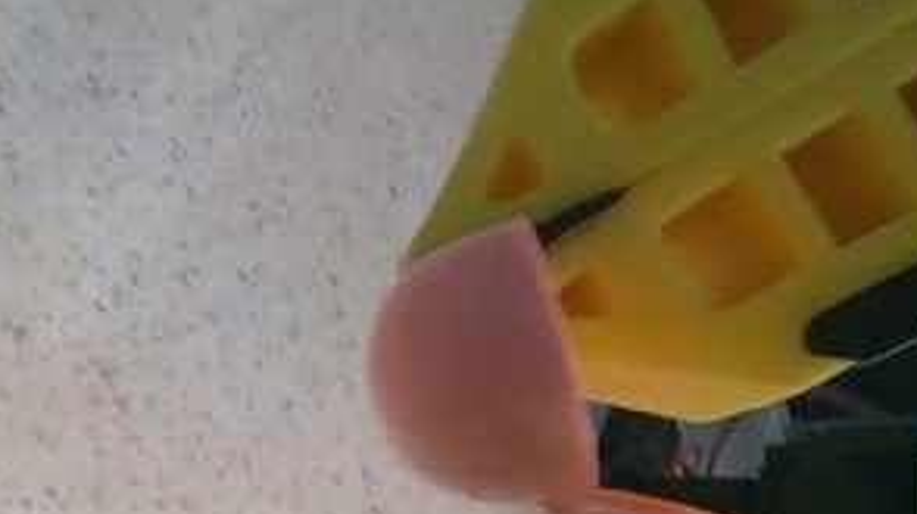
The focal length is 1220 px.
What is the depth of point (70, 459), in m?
0.278
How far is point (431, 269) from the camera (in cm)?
9.3
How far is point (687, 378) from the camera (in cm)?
11.6
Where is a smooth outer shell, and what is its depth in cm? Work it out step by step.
Location: (475, 381)
Edge pixels: (439, 251), (506, 500)
Size in pixels = sqrt((506 - 439)**2 + (500 - 251)**2) = 258 px
True size ~ 2.0 cm
Depth = focal length * true size / size in pixels = 1220 * 2.0 / 258 = 9.5 cm
